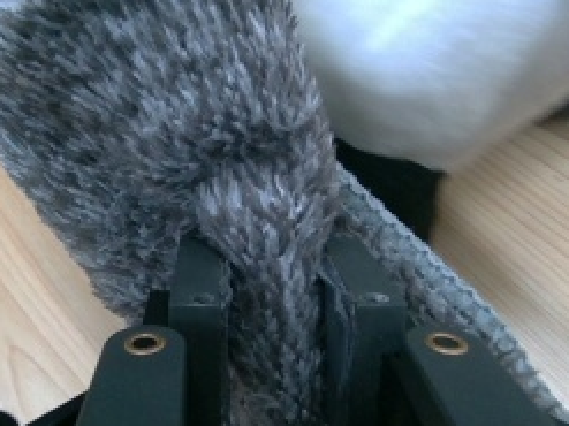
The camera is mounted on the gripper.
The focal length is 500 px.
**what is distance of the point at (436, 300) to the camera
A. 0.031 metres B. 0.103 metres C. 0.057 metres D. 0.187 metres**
B

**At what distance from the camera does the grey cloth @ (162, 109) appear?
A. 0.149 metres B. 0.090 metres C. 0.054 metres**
B

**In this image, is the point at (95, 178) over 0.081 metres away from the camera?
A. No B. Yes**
B

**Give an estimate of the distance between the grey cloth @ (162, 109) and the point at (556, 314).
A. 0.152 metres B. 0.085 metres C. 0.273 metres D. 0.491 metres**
A

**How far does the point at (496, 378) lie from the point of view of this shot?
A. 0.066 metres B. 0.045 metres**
A

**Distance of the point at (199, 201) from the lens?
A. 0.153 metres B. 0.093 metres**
B

